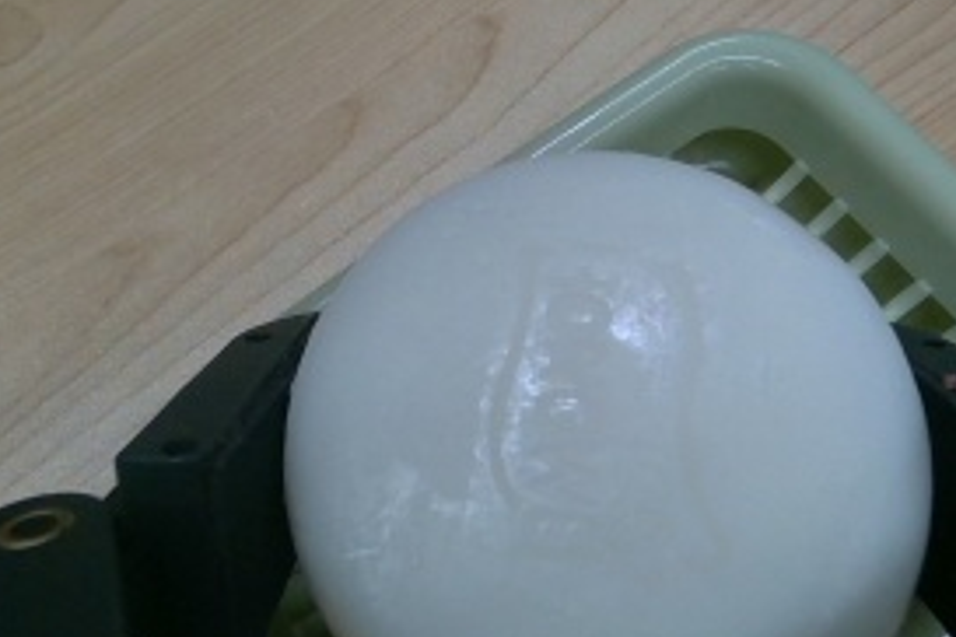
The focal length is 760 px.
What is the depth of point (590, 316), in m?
0.07
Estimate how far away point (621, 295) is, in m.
0.07
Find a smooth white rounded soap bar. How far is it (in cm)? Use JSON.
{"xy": [607, 456], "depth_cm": 6.6}
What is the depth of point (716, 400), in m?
0.07
